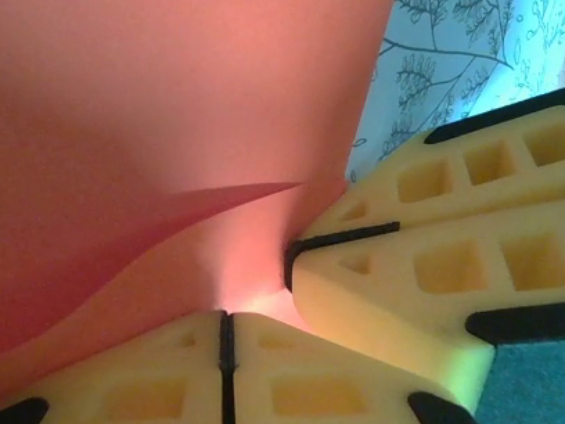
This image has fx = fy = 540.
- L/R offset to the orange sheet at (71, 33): left by 1.7cm
